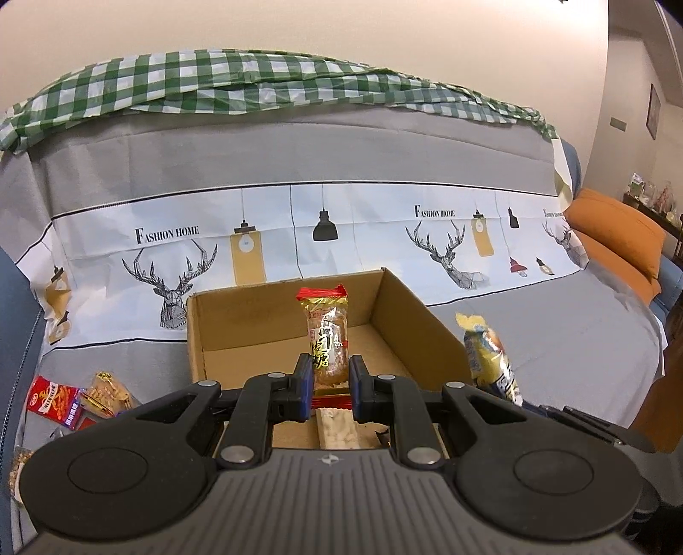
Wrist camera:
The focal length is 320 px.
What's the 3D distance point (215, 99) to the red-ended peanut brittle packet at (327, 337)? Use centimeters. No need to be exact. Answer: 53 centimeters
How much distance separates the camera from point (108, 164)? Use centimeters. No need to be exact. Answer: 44 centimeters
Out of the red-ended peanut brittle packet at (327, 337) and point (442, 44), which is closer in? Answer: The red-ended peanut brittle packet at (327, 337)
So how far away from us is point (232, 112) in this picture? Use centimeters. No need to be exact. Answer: 50 centimeters
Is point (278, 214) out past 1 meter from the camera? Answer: No
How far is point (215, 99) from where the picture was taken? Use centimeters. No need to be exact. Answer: 48 centimeters
